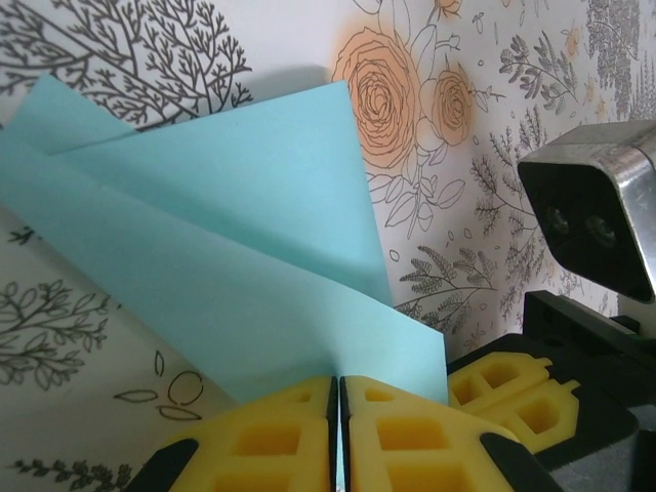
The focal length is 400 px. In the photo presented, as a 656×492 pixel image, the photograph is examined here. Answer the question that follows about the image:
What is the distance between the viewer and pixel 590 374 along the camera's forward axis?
0.362 feet

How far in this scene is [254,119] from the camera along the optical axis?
83mm

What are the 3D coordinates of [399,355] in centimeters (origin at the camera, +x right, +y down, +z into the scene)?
(1.8, 2.9, 10.5)

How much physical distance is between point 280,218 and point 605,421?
3.64 inches

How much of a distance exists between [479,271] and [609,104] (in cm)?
22.3

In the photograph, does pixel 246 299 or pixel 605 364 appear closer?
pixel 246 299

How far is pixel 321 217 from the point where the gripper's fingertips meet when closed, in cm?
4.2

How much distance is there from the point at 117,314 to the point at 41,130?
0.107 ft

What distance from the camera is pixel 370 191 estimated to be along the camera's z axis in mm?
116

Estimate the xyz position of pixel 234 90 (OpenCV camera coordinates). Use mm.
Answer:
(-21, -33, 84)

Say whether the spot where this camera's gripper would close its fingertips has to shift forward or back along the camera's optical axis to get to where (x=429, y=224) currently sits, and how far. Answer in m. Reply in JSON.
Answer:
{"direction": "forward", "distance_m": 0.046}

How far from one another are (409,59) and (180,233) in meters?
0.092

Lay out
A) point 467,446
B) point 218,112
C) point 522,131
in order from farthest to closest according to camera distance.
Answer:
point 522,131 > point 218,112 > point 467,446

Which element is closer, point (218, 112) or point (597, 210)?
point (218, 112)

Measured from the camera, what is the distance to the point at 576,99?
0.792 feet

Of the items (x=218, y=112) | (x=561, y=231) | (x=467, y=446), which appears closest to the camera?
(x=467, y=446)

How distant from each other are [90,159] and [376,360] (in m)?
0.076

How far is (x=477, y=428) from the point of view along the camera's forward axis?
0.215 feet

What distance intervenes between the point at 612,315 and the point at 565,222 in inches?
12.39

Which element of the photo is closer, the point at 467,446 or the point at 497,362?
the point at 467,446

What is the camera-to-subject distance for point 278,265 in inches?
3.27

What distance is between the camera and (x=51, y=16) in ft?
0.201

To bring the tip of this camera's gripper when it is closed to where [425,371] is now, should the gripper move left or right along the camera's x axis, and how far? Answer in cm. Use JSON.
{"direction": "right", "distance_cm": 2.5}

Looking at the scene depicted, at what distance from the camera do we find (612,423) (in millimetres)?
95

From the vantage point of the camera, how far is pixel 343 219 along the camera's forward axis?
104mm

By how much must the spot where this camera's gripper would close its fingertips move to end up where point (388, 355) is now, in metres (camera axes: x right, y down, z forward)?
(0.013, -0.006, 0.010)

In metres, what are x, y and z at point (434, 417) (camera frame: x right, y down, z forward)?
(0.018, 0.030, 0.070)
